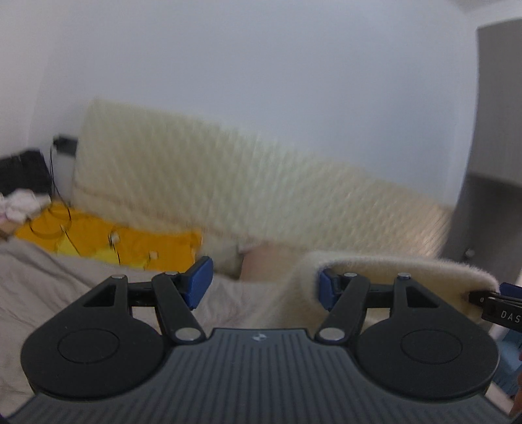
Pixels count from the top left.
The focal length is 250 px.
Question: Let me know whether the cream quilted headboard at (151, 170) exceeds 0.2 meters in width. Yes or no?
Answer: yes

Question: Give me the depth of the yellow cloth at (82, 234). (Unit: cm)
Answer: 67.0 centimeters

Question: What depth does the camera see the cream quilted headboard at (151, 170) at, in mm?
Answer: 814 millimeters

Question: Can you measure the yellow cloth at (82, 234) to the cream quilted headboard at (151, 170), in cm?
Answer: 34.6 centimeters

